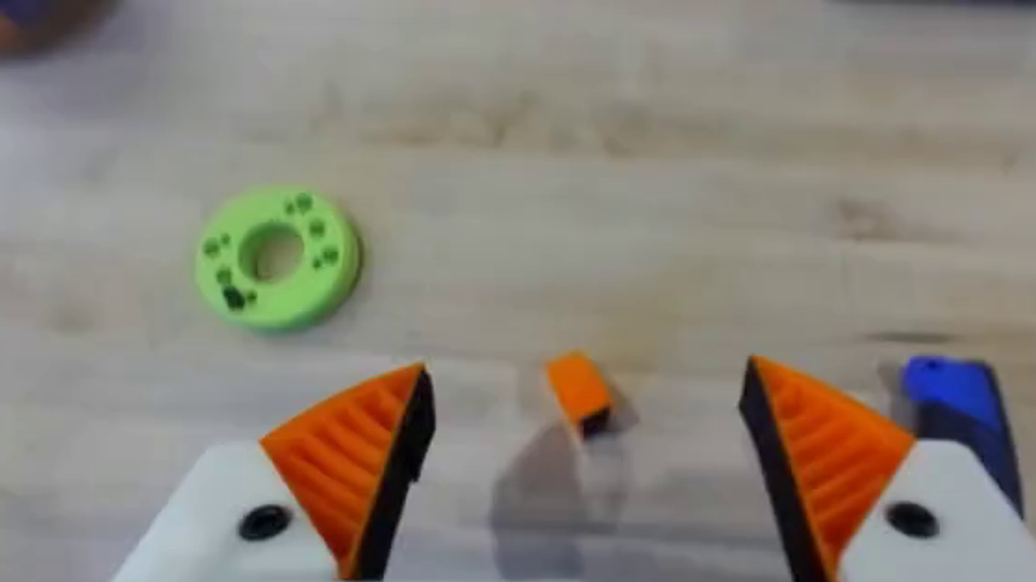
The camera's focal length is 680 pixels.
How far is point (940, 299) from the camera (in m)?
0.388
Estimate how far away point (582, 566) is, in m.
0.356
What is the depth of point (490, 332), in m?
0.391
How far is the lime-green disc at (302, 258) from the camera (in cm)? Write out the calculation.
Real size ≈ 9.2 cm
Opposite edges: (197, 258), (360, 258)
Apparent size = 360 - 197 = 163 px
Distance from the camera = focal length · real size / apparent size = 680 · 9.2 / 163 = 38.4 cm
